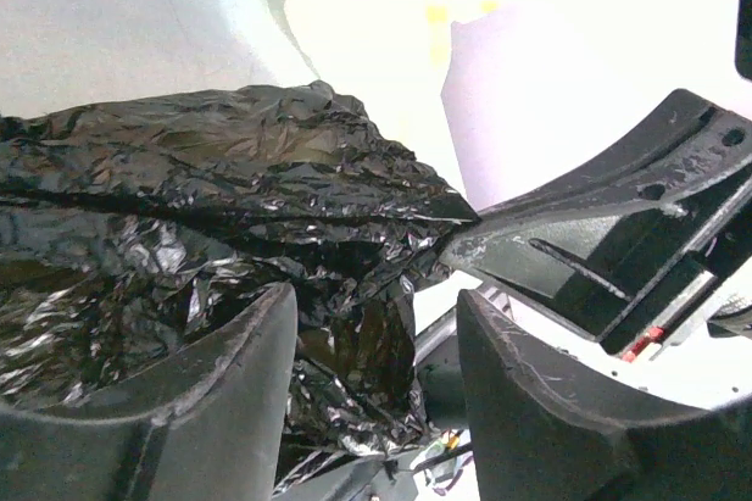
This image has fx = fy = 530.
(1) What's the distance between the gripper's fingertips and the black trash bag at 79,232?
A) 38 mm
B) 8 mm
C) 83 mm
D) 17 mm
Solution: C)
